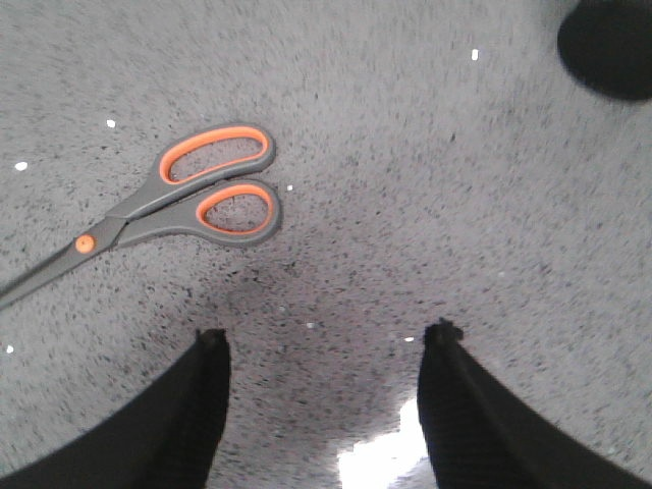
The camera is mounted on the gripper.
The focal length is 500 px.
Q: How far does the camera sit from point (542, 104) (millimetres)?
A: 331 millimetres
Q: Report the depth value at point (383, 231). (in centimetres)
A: 30.2 centimetres
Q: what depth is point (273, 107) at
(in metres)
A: 0.325 metres
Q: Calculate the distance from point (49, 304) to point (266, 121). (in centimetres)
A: 16.5 centimetres
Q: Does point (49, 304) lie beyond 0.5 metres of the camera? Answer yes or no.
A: No
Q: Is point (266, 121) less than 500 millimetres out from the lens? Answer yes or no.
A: Yes
